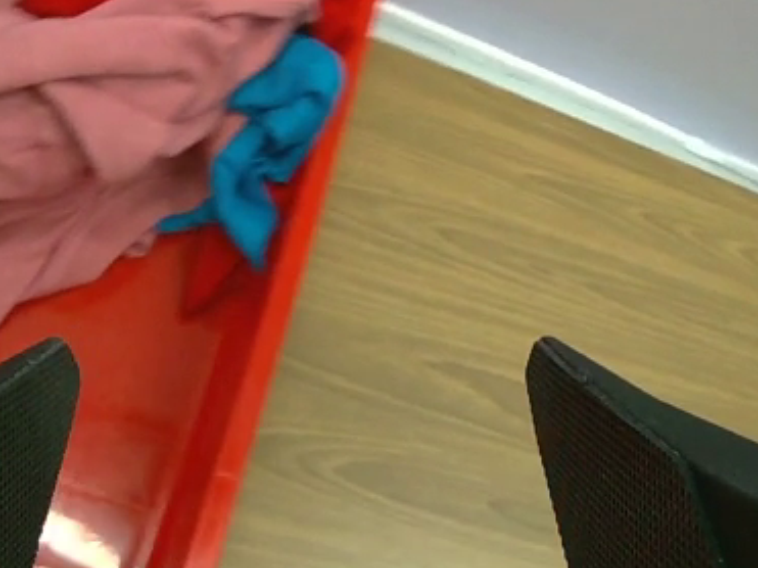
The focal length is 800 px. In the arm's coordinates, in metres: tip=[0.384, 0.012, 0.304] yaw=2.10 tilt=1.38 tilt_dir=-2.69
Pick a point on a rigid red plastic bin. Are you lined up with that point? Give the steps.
Rigid red plastic bin: at (176, 381)
Going straight down, the gripper lands at: (123, 554)
Offset right in the picture ≈ 0.018 m
Offset up in the picture ≈ 0.088 m
Picture right, in the arm's axes = (cos(yaw), sin(yaw)) = (cos(2.10), sin(2.10)) = (-0.505, 0.863)
Picture up, in the arm's axes = (-sin(yaw), cos(yaw)) = (-0.863, -0.505)
Move = offset right × picture right + offset up × picture up = 0.018 × (-0.505, 0.863) + 0.088 × (-0.863, -0.505) = (-0.085, -0.029) m
New position = tip + move = (0.384, 0.012) + (-0.085, -0.029) = (0.299, -0.017) m
Length of the move = √((-0.085)² + (-0.029)²) = 0.090 m
Lined up (within 0.02 m)? 0.090 ≥ 0.02, so no
